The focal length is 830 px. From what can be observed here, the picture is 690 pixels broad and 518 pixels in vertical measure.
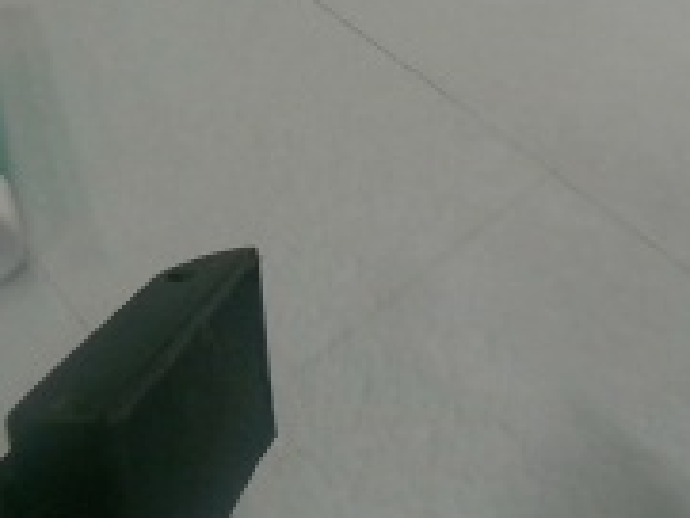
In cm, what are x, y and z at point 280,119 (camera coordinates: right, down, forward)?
(-1.4, -3.2, 19.9)

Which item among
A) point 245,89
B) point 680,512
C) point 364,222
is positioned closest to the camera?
point 680,512

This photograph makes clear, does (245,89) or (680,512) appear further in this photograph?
(245,89)

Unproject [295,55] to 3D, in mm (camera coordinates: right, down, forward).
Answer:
(-11, -51, 212)

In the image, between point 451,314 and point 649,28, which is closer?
point 451,314

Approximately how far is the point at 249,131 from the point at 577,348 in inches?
3.65

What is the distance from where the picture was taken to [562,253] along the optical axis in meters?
0.164

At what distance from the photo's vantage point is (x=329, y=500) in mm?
145

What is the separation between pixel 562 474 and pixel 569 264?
0.044 metres

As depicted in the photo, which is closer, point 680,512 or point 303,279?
point 680,512

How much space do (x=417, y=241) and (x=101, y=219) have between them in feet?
0.226

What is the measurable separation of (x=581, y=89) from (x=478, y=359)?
0.247 ft

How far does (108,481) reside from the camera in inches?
2.70

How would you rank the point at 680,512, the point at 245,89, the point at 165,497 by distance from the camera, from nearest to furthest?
the point at 165,497, the point at 680,512, the point at 245,89

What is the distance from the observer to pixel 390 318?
0.163 metres

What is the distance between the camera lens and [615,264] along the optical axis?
0.528 feet

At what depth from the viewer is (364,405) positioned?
0.504 ft

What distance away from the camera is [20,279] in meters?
0.184

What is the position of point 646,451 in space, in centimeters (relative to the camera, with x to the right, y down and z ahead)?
(5.3, 3.4, 13.9)

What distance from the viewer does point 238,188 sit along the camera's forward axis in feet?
0.620

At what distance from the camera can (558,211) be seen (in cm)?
17.1

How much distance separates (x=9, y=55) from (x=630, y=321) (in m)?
0.170
